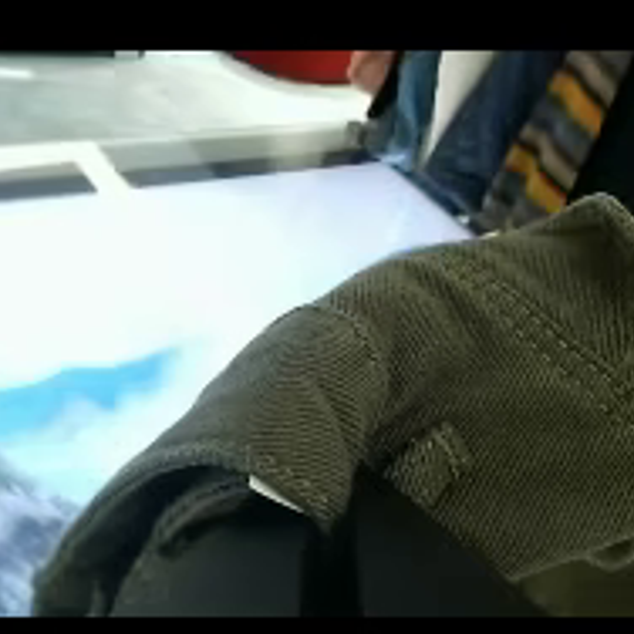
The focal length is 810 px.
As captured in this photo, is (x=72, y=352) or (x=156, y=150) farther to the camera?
(x=156, y=150)

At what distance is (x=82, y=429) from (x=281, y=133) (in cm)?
67.8

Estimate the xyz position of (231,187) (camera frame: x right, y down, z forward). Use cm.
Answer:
(-11.4, -17.2, 107.9)

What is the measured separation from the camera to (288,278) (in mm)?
955

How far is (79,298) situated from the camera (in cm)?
82.7

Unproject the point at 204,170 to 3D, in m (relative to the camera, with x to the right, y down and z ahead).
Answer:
(-0.152, -0.197, 1.094)

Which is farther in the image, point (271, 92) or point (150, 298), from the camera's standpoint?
point (271, 92)

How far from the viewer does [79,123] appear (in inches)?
43.29

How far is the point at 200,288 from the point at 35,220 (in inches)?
7.98

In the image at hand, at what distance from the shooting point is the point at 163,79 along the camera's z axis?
1275mm

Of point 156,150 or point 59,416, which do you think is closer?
point 59,416

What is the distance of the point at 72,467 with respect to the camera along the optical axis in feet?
2.17

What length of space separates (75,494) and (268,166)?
2.063ft

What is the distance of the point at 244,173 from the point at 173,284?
28.4 centimetres

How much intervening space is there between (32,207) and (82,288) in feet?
0.49

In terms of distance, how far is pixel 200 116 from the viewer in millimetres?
1212

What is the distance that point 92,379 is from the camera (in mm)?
746

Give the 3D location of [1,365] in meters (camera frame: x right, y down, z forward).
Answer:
(-0.285, 0.044, 0.727)

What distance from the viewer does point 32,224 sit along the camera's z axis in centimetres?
90.0

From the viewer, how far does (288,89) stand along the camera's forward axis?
1.37 metres

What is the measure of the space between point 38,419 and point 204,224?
37.8 cm
